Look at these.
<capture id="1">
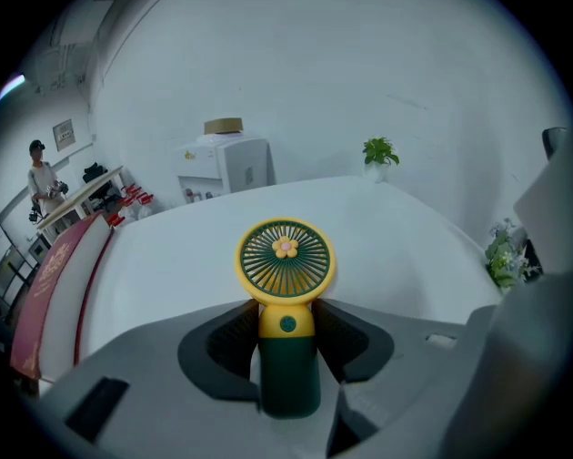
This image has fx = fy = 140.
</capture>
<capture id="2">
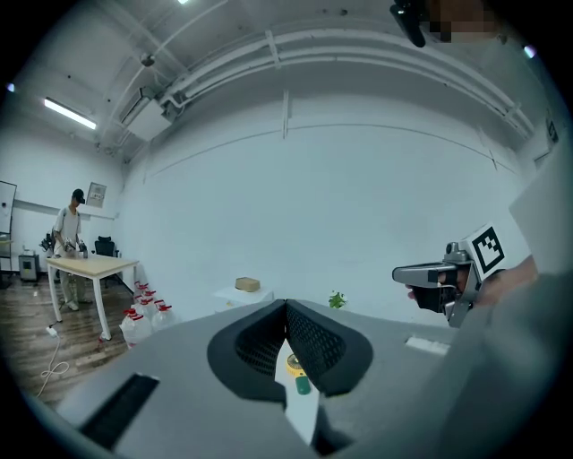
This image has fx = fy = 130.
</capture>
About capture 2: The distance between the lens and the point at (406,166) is 77 cm.
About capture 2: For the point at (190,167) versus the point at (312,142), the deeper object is the point at (190,167).
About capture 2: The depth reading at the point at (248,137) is 115 cm.
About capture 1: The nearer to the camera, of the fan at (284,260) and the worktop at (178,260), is the fan.
